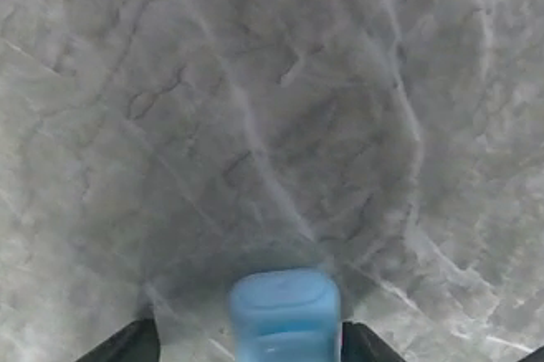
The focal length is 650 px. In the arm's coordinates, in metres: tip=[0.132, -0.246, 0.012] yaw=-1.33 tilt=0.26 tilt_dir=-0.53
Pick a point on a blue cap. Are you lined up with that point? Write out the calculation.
Blue cap: at (283, 354)
Going straight down, the gripper lands at: (246, 334)
Gap right in the picture: about 0.006 m
Gap up in the picture: about 0.005 m, after correcting for the viewing angle (in raw pixels, the point is below the landing spot)
Picture right, in the arm's axes = (cos(yaw), sin(yaw)) = (cos(-1.33), sin(-1.33)) = (0.238, -0.971)
Picture up, in the arm's axes = (-sin(yaw), cos(yaw)) = (0.971, 0.238)
Move = gap right * picture right + gap up * picture up = 0.006 * (0.238, -0.971) + 0.005 * (0.971, 0.238) = (0.006, -0.005) m
Goal = tip + move = (0.132, -0.246) + (0.006, -0.005) = (0.138, -0.251) m
Distance to move = sqrt(0.006^2 + (-0.005)^2) = 0.008 m
Lined up (within 0.02 m)? 0.008 < 0.02, so yes
